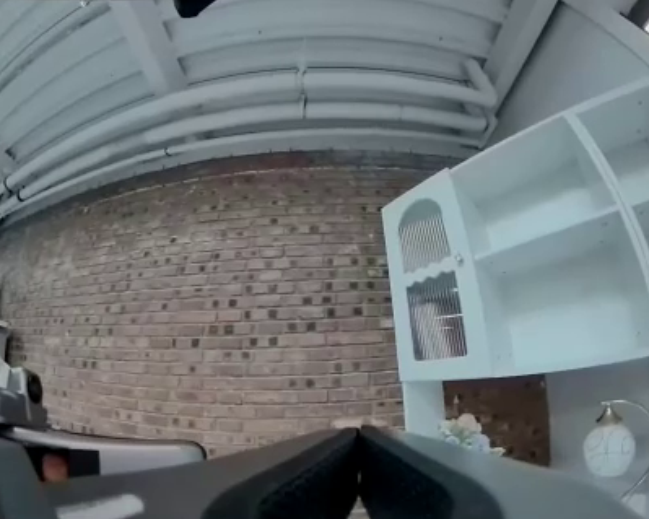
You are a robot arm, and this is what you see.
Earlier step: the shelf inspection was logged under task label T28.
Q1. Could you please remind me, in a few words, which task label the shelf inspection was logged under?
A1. Task label T28

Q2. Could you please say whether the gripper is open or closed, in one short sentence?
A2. The gripper appears closed, with its fingertips together.

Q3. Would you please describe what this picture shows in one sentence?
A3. A wide-angle wrist or hand-held camera view shows a gripper at the bottom, a brick wall, a white cabinet with open shelves and a glass-panelled door, a lamp, and white pipes along the ceiling.

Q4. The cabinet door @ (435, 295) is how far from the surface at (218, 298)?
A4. 926 millimeters

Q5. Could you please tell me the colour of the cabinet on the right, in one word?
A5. White

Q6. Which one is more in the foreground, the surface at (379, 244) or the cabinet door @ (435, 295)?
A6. the cabinet door @ (435, 295)

